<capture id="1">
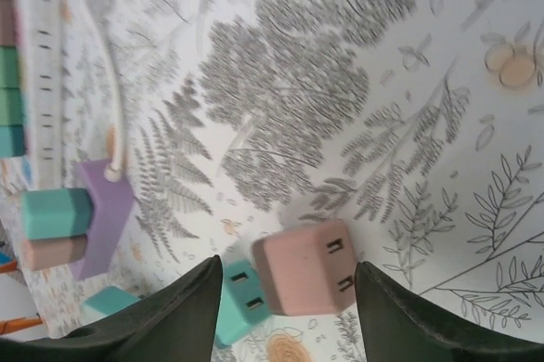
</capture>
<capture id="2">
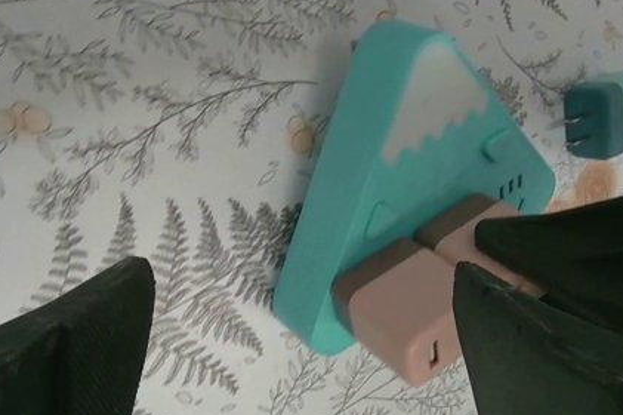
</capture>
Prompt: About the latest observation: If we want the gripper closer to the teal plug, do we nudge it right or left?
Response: Right.

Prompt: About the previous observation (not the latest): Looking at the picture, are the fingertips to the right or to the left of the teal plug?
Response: Right.

